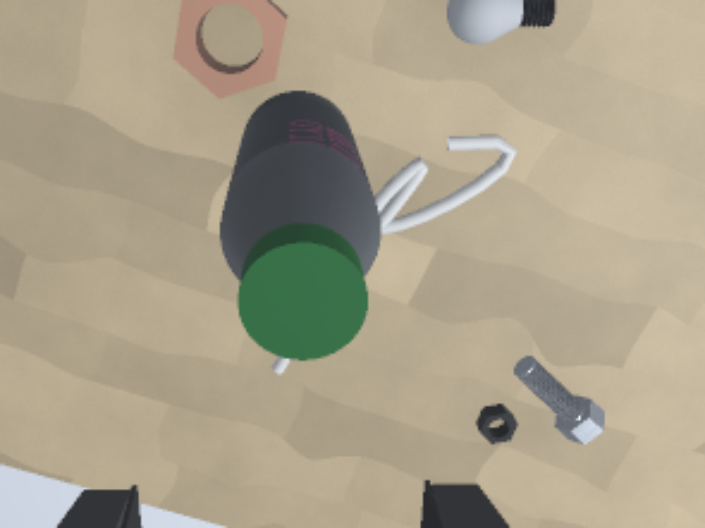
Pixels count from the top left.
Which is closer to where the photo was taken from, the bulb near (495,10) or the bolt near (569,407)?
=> The bulb.
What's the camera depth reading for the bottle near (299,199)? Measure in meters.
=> 0.186 m.
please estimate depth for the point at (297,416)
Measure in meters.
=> 0.357 m.
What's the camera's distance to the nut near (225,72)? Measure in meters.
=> 0.273 m.
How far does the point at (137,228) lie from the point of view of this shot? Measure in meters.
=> 0.313 m.
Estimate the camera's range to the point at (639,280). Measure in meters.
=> 0.342 m.
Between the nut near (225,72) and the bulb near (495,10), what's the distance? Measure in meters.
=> 0.100 m.
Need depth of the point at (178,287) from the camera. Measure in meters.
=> 0.326 m.
